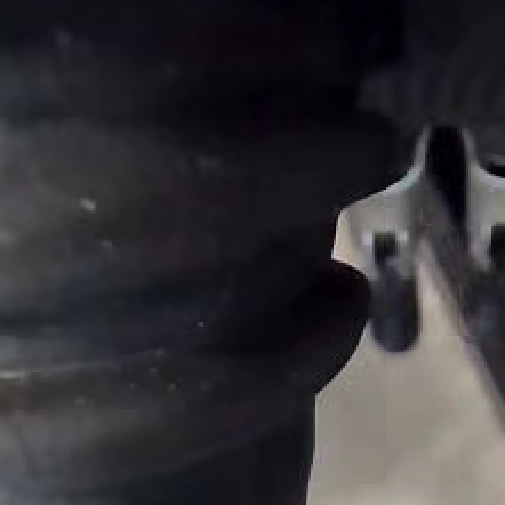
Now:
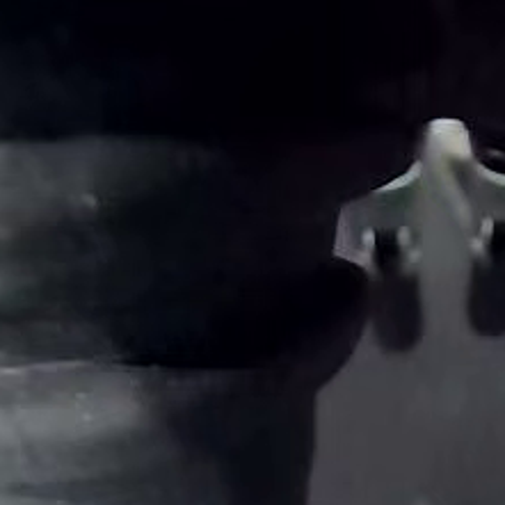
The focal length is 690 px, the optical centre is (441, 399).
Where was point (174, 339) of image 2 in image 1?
on the gripper
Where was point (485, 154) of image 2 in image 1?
on the gripper
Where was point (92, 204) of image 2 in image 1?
on the gripper
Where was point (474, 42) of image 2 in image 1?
on the gripper
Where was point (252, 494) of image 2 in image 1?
on the gripper
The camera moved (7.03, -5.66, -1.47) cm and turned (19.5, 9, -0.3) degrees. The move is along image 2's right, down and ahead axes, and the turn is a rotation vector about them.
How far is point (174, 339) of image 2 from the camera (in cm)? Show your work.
In image 1: it moves with the camera, so can't triangulate
Estimated depth ≈ 5.3 cm
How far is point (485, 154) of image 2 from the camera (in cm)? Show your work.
In image 1: it moves with the camera, so can't triangulate
Estimated depth ≈ 12.4 cm
